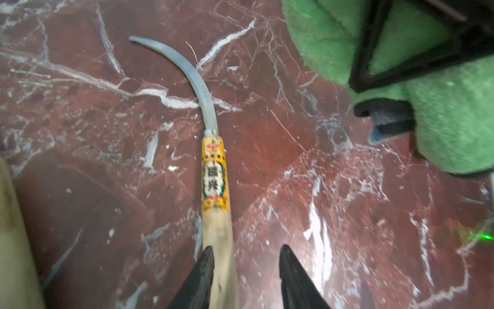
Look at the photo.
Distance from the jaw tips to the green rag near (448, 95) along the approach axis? 3.2 centimetres or so.
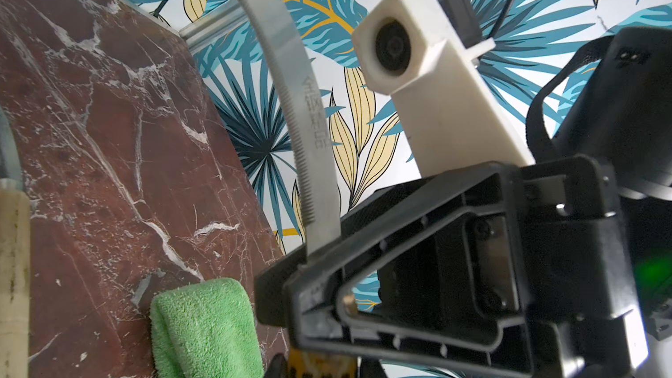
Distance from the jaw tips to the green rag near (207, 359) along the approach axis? 10.2 centimetres or so.
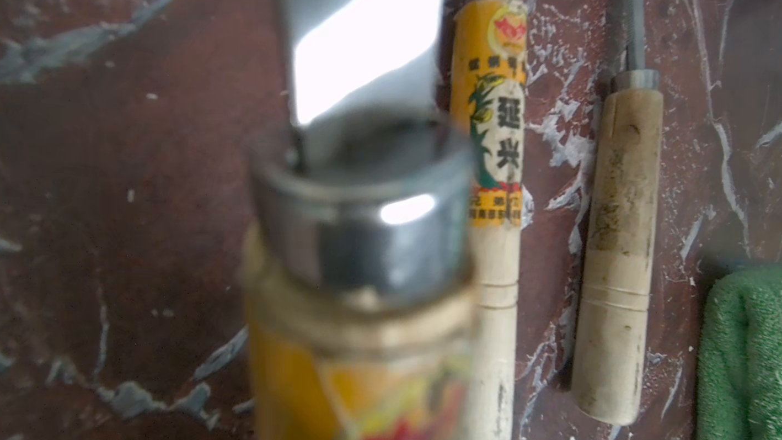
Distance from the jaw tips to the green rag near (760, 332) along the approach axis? 9.0 centimetres or so.
